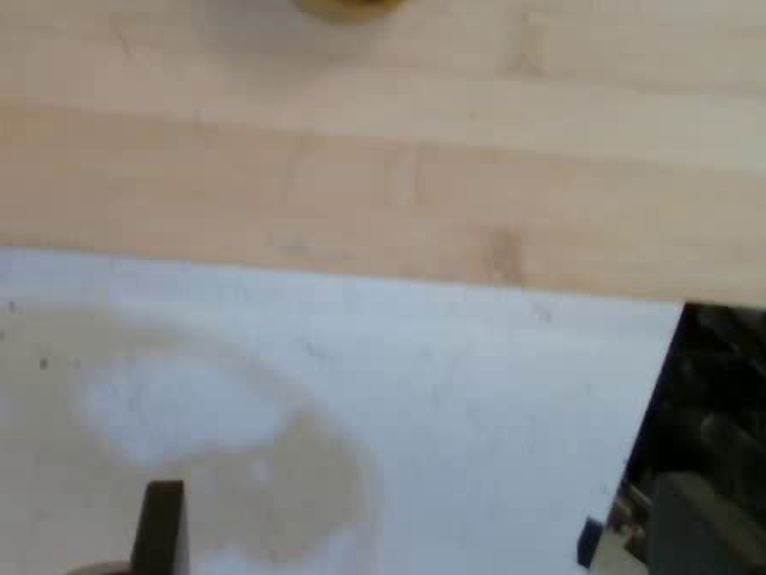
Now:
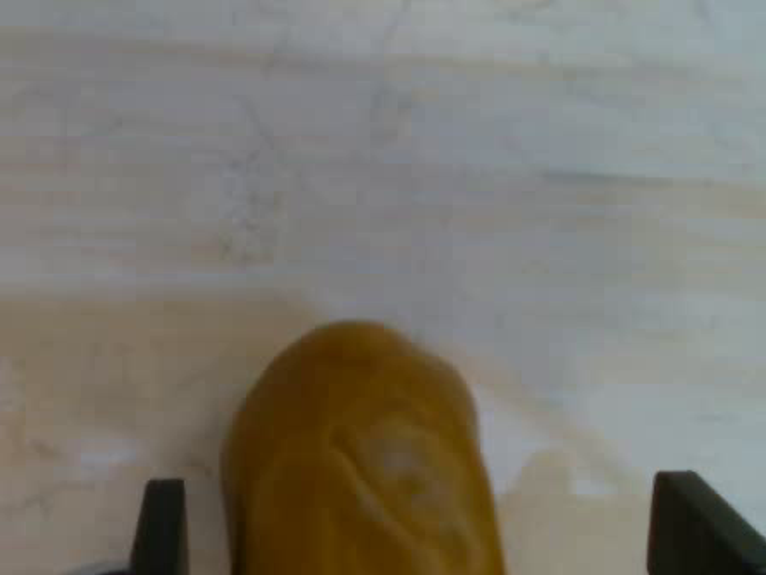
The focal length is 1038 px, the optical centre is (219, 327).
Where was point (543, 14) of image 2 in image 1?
out of view
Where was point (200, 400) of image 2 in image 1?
out of view
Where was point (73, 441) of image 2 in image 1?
out of view
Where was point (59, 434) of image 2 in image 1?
out of view
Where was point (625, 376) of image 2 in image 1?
out of view
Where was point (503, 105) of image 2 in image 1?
out of view
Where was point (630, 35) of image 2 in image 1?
out of view
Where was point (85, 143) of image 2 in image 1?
out of view
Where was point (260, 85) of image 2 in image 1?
out of view
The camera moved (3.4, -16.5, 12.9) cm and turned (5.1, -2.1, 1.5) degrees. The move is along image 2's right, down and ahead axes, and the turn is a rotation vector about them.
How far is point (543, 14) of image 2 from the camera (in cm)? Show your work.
Same point in image 1: out of view, so can't triangulate
Depth by eye ~ 24.4 cm
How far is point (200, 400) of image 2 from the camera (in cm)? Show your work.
Same point in image 1: out of view, so can't triangulate
Depth by eye ~ 24.1 cm
